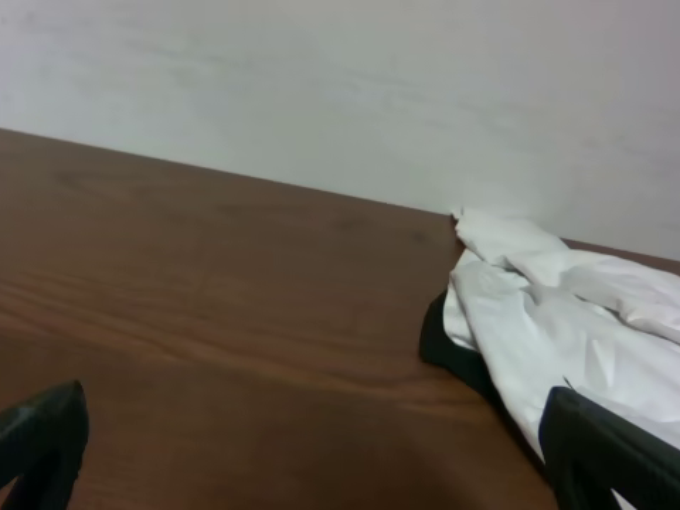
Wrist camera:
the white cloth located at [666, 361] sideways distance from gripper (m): 0.22 right
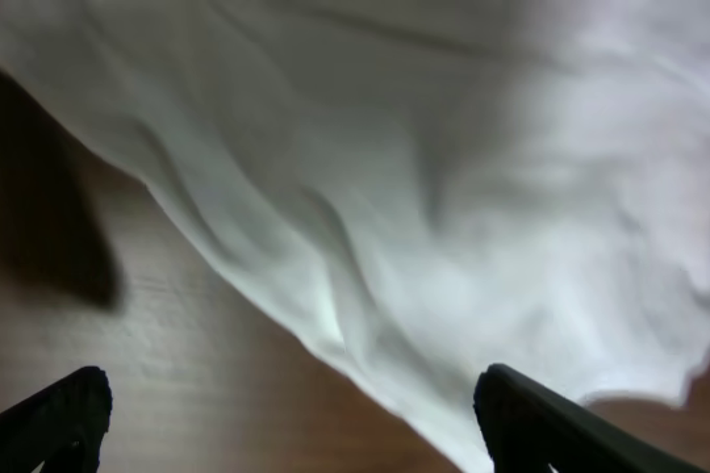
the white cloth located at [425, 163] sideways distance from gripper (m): 0.04 right
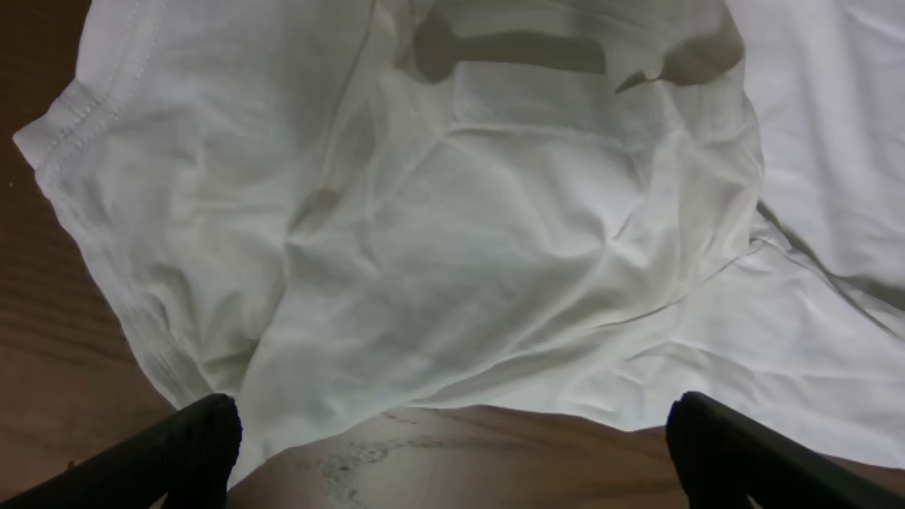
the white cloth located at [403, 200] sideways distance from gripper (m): 0.02 left
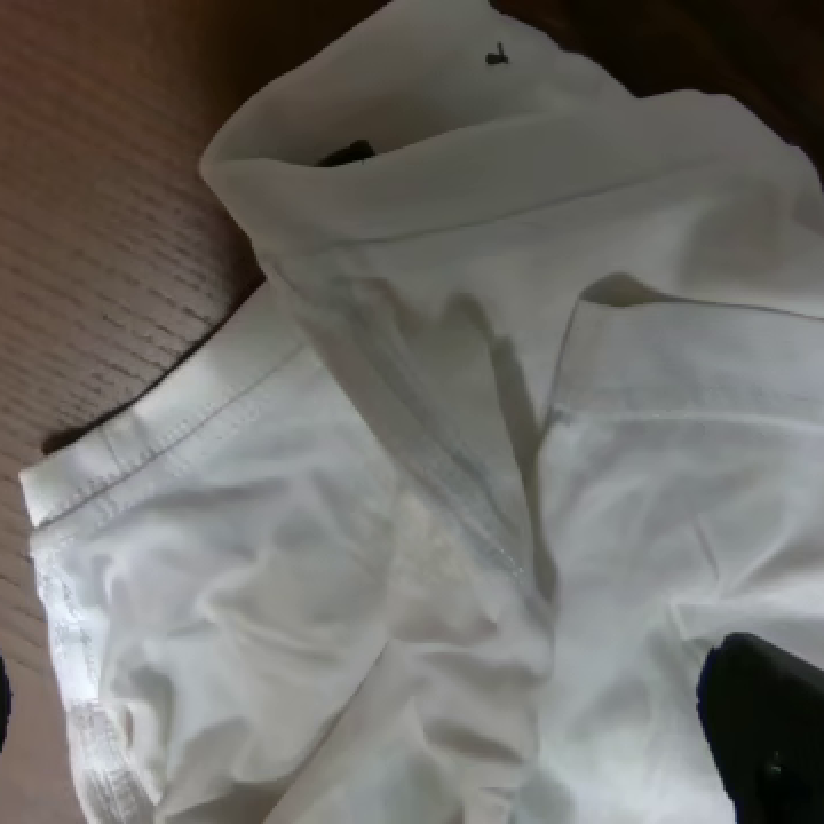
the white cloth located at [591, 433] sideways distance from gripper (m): 0.04 right
